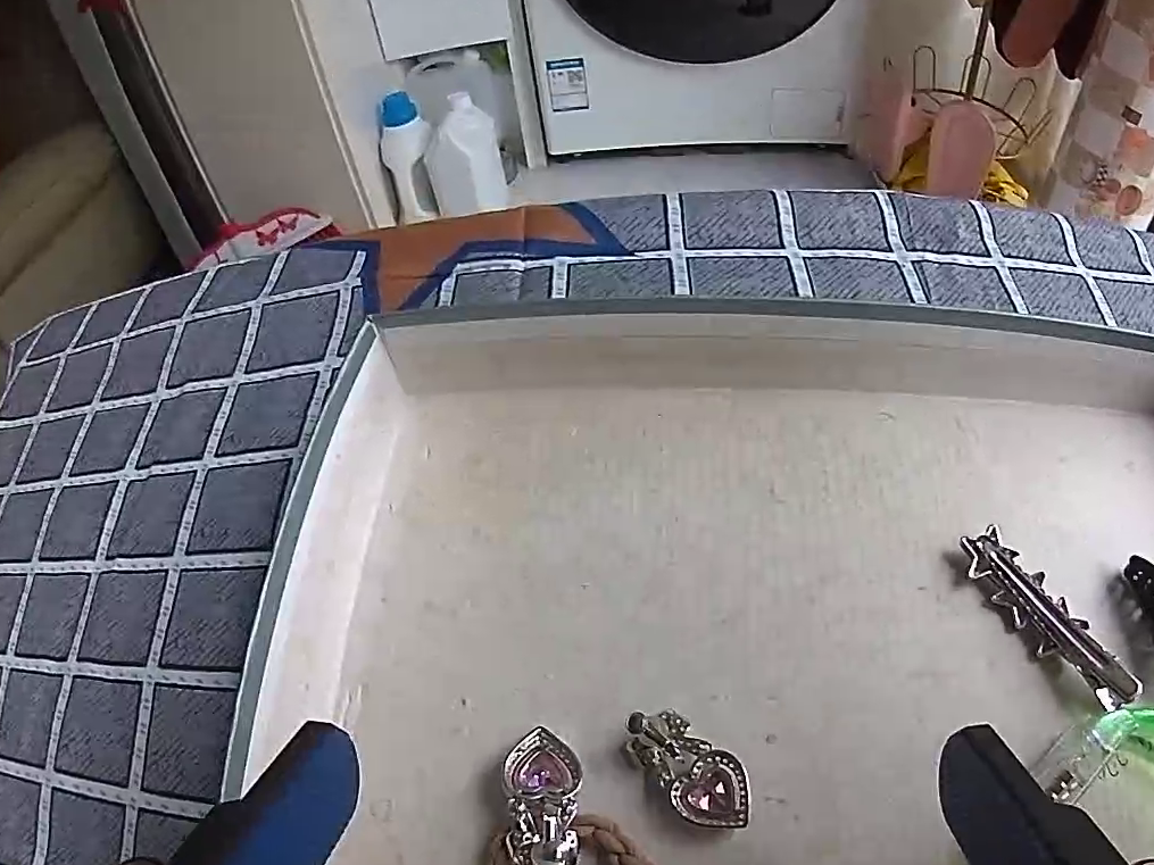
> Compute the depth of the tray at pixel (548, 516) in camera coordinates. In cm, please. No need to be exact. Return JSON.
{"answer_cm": 19}
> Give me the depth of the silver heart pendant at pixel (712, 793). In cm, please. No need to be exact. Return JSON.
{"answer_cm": 15}
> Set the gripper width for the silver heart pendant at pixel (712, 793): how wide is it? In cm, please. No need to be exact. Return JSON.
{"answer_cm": 2}
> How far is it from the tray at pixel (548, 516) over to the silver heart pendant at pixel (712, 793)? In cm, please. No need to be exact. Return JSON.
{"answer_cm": 9}
